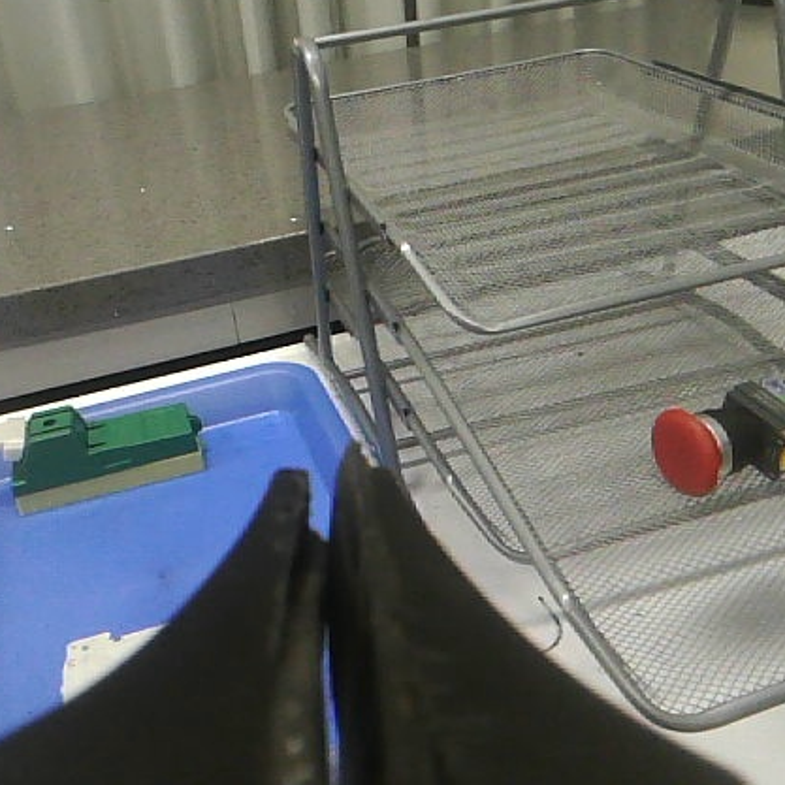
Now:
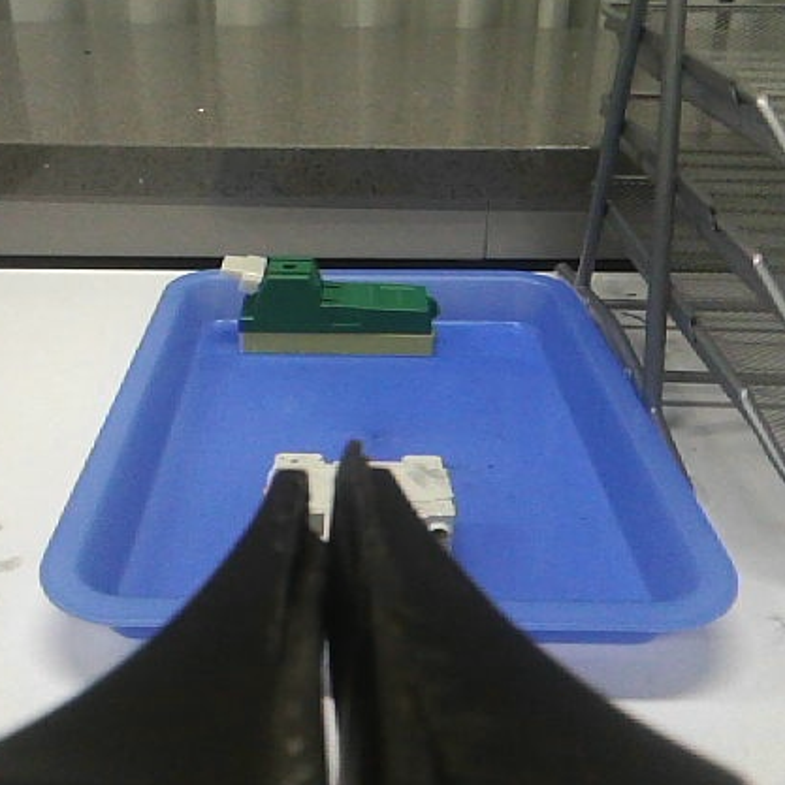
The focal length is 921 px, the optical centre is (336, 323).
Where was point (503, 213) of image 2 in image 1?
[245, 302]
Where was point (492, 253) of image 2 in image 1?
[244, 337]
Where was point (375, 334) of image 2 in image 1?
[146, 464]
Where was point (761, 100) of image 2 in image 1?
[405, 245]
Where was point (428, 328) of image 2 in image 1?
[194, 446]
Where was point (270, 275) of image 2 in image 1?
[31, 438]
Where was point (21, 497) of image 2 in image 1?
out of view
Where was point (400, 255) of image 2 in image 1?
[160, 360]
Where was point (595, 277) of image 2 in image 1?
[336, 342]
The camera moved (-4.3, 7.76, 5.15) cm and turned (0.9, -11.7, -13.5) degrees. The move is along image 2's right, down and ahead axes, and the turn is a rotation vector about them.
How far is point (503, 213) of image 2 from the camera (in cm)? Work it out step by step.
Same point in image 1: (245, 302)
Lens distortion: small
Without the rotation = (245, 302) rotated by (-0.9, 11.7, 13.5) degrees = (438, 318)
Disparity in y = 318 − 213 = 105 px
Pixels from centre = 318 − 323 = -5 px
Depth = (focal length × move down − pixels from centre × move ahead) / disparity = (921 × 7.76 − (-5) × 5.15) / 105 = (7146.96 − (-25.75)) / 105 = 7172.71 / 105 = 68.3 cm
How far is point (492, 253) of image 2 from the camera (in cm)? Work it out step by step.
Same point in image 1: (244, 337)
Lens distortion: small
Without the rotation = (244, 337) rotated by (-0.9, 11.7, 13.5) degrees = (429, 352)
Disparity in y = 352 − 253 = 99 px
Pixels from centre = 352 − 323 = 29 px
Depth = (focal length × move down − pixels from centre × move ahead) / disparity = (921 × 7.76 − 29 × 5.15) / 99 = (7146.96 − 149.35) / 99 = 6997.61 / 99 = 70.7 cm
